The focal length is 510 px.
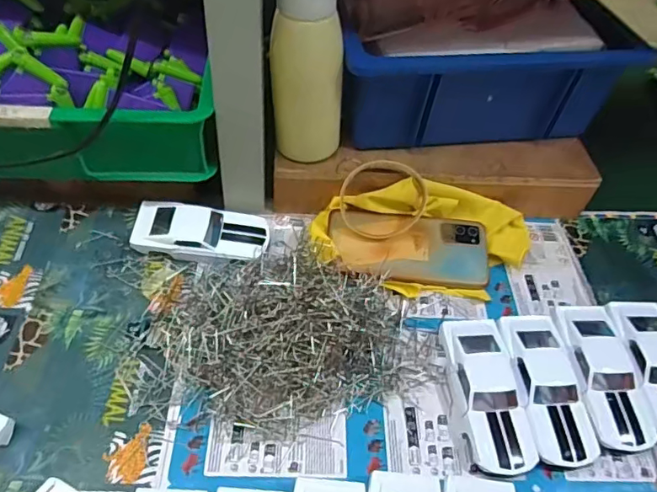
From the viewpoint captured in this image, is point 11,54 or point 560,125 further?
point 560,125

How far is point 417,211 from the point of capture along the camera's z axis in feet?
1.71

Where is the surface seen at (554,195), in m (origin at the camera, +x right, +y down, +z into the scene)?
(0.253, -0.056, 0.569)

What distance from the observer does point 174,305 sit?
1.538ft

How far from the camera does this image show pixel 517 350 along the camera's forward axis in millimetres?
448

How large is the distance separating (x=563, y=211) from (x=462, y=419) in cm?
30.1

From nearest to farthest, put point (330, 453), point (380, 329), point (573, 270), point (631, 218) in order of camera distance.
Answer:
point (330, 453)
point (380, 329)
point (573, 270)
point (631, 218)

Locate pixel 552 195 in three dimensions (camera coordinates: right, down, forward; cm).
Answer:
(25.0, -5.7, 56.7)

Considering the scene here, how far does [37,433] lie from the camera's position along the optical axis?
1.293 feet

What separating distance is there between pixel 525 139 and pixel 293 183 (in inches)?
10.40

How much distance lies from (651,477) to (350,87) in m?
0.42

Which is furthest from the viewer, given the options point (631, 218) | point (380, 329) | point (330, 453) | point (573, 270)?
point (631, 218)

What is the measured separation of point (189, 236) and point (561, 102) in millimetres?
406

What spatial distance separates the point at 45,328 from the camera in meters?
0.45

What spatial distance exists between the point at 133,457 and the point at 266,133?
31.0cm

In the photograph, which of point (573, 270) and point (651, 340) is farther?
point (573, 270)

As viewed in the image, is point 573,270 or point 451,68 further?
point 573,270

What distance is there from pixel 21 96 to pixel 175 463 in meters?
0.33

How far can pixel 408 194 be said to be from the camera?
521 millimetres

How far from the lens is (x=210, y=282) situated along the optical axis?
477 millimetres

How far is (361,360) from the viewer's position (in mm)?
443

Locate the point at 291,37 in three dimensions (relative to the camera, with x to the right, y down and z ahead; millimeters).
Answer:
(-31, -177, 432)

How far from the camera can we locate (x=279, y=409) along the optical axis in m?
0.41
